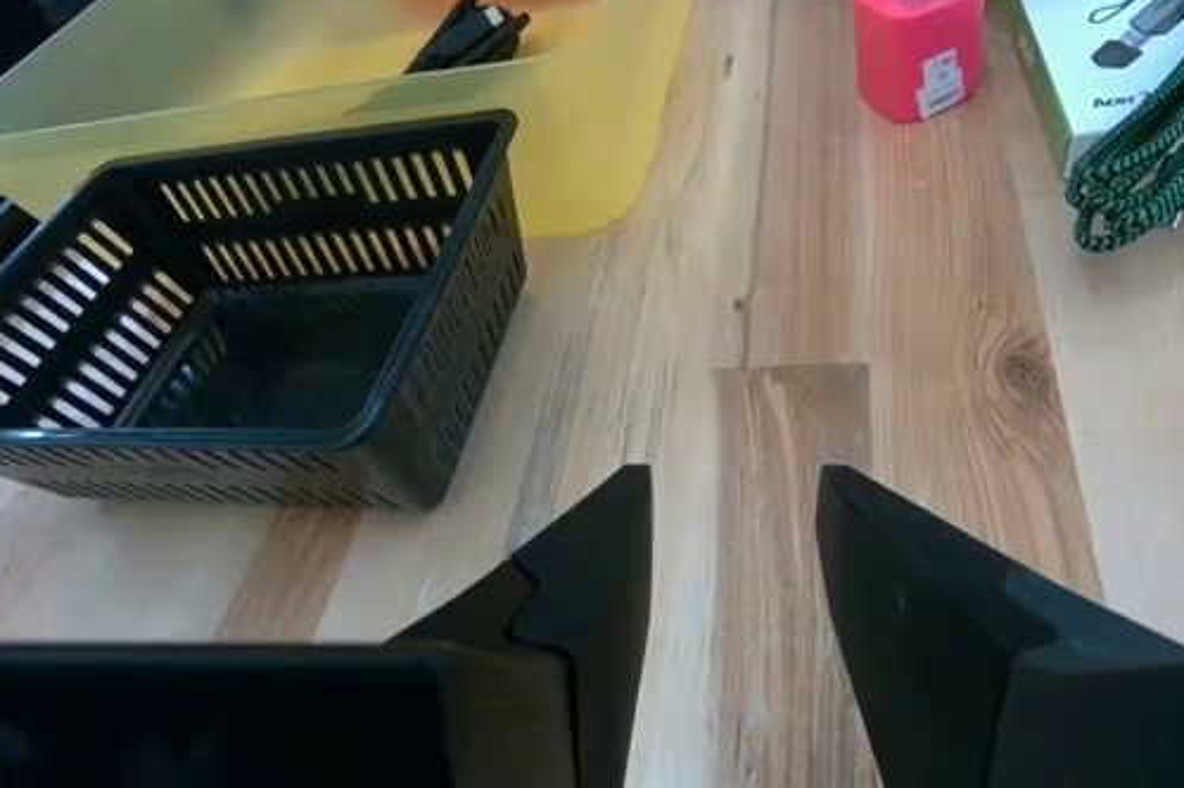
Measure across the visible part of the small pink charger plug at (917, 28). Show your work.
True size ≈ 3.9 cm
Edges: (855, 28), (981, 28)
Size in the image = 981 - 855 = 126 px
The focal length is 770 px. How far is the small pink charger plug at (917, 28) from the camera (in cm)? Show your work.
Distance = focal length · true size / size in the image = 770 · 3.9 / 126 = 23.8 cm
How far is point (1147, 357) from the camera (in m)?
0.182
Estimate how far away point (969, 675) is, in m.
0.064
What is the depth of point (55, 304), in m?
0.233
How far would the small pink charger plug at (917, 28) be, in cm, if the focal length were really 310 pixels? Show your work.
Distance = focal length · true size / size in the image = 310 · 3.9 / 126 = 9.6 cm
